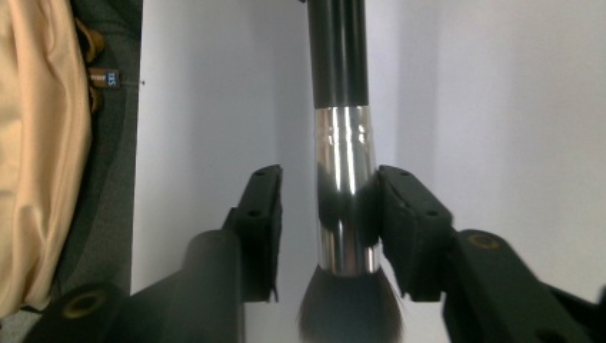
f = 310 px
The location of the silver ferrule at x=346, y=177: how do I move the makeup brush at x=350, y=306 there, using the camera's left/right, up/down and forward/back?
Answer: Left by 1 millimeter, up by 36 millimeters, forward by 4 millimeters
Is the silver ferrule slimmer than 40 millimeters?
Answer: Yep
